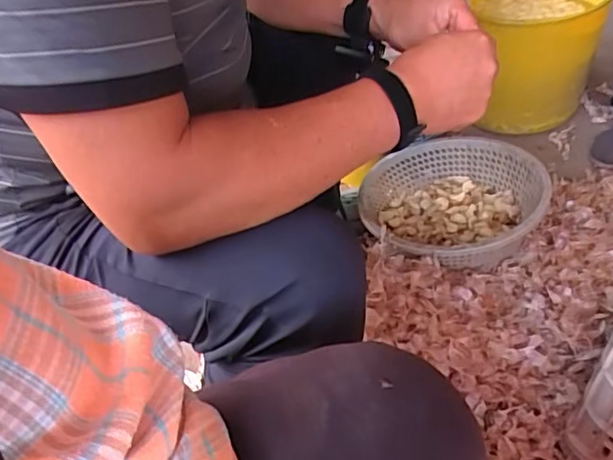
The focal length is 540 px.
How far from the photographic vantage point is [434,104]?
0.467m

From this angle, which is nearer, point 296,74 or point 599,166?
point 296,74

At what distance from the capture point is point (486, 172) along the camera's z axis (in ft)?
3.356

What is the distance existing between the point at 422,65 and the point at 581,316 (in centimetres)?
51.7

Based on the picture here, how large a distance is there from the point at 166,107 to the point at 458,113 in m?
0.259

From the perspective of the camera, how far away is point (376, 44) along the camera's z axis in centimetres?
66.0

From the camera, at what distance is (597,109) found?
121.5 centimetres

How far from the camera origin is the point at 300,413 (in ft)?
0.991

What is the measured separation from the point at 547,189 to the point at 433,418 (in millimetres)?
655

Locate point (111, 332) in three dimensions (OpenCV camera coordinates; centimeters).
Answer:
(-9.4, 5.0, 25.9)

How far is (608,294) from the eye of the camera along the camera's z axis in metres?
0.769

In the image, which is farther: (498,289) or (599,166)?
(599,166)

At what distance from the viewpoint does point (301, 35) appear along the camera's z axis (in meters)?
0.712

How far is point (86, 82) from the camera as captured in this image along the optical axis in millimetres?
333

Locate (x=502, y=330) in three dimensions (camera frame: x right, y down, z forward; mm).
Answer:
(281, 144, 779)

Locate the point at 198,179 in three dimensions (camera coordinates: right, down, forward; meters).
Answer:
(-0.075, -0.035, 0.373)

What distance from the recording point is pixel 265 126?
403 mm

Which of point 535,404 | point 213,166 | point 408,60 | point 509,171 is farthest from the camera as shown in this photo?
point 509,171

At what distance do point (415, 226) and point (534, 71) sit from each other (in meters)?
0.435

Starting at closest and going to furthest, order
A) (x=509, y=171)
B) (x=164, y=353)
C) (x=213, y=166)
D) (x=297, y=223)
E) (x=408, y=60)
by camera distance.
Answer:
(x=164, y=353) < (x=213, y=166) < (x=297, y=223) < (x=408, y=60) < (x=509, y=171)

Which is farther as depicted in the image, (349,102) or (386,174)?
(386,174)

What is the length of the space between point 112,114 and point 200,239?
0.376 ft

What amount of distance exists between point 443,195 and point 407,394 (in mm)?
755
